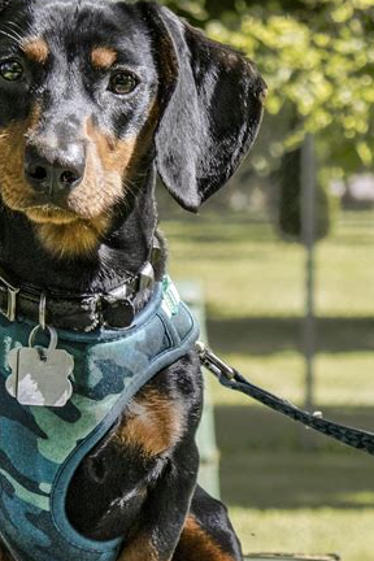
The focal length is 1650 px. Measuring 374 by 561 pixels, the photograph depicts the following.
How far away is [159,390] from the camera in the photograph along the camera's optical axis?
290cm

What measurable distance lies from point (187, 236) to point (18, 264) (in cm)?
3329

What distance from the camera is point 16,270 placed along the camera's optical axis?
2.94 metres

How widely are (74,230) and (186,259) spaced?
2610cm

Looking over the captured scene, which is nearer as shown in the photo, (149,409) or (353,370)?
(149,409)

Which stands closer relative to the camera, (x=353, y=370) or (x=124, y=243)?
(x=124, y=243)

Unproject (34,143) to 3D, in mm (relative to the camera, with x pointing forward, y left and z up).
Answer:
(2694, 249, 224)

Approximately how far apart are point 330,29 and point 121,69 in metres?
5.65

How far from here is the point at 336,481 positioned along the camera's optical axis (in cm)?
1104

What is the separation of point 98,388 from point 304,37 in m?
5.02

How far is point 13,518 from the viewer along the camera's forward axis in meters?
2.87

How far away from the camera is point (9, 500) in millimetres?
2863

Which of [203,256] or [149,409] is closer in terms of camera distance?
[149,409]

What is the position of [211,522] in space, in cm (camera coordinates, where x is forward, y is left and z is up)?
(328, -5, -48)

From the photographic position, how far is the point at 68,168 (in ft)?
8.87

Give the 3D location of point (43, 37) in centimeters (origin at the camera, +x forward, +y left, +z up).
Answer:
(288, 25, 43)

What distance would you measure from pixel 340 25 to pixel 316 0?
3.89 ft

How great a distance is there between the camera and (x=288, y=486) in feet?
35.2

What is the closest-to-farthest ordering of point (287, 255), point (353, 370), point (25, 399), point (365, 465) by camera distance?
1. point (25, 399)
2. point (365, 465)
3. point (353, 370)
4. point (287, 255)

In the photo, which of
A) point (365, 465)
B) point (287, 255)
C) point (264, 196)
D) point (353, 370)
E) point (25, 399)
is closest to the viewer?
point (25, 399)

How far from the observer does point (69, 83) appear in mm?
2835

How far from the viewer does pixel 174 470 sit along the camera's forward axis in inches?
115

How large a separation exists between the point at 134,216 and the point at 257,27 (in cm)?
477
